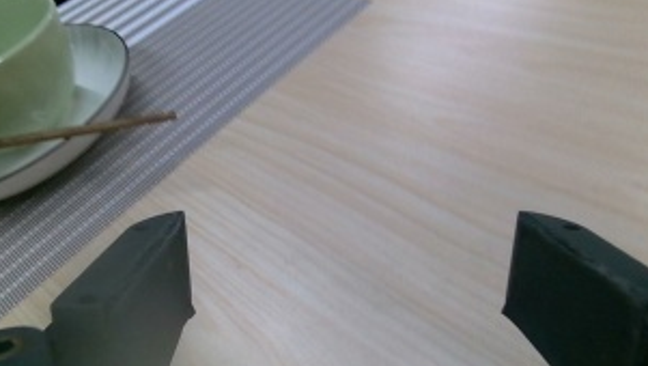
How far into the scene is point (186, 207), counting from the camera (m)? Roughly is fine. I'd say 0.25 m.
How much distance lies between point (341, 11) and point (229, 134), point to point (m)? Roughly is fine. It comes to 0.15 m.
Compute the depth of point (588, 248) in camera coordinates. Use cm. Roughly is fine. Maybe 8 cm.
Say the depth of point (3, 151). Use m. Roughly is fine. It's about 0.28 m away.
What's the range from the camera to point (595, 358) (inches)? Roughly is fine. About 3 in.
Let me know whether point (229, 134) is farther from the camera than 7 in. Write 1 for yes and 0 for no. 1
